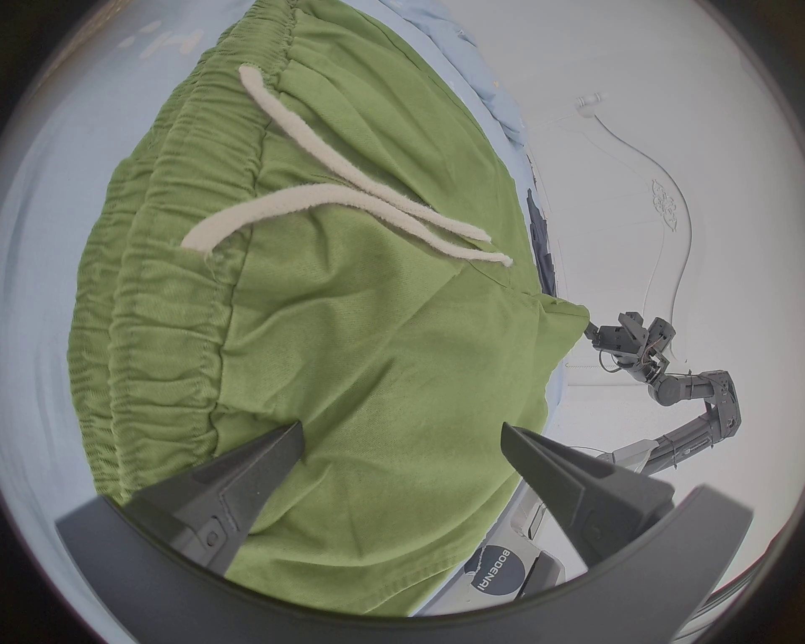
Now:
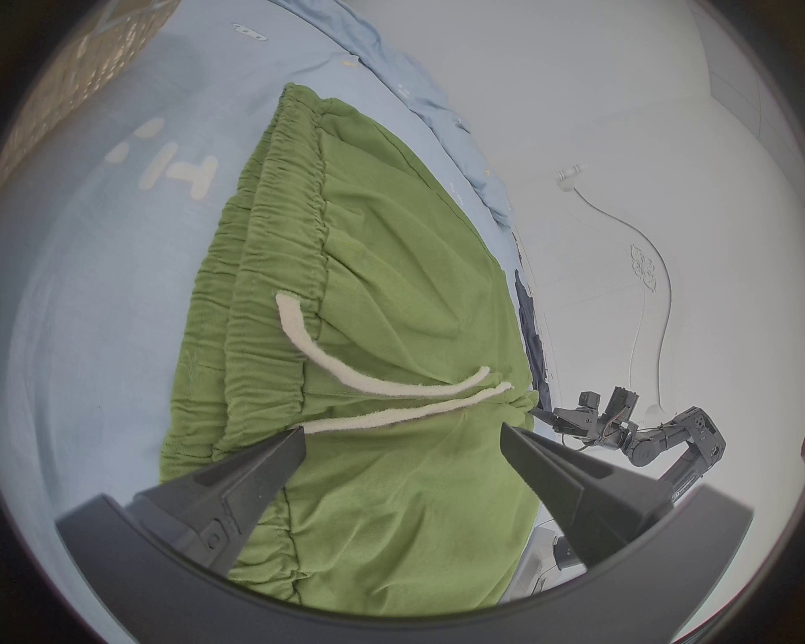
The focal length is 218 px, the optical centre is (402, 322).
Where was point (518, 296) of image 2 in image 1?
[529, 211]
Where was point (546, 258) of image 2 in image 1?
[562, 184]
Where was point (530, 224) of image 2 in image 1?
[546, 148]
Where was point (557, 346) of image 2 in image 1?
[570, 276]
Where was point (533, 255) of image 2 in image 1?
[549, 180]
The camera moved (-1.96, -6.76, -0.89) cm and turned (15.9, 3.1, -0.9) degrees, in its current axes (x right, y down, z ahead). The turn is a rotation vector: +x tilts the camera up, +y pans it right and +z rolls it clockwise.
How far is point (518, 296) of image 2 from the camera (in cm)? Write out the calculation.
Match in image 1: (529, 211)
Lens distortion: too large to triangulate
Depth by eye ~ 60.2 cm
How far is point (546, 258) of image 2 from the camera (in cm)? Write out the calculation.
Match in image 1: (562, 184)
Lens distortion: too large to triangulate
Depth by eye ~ 92.9 cm
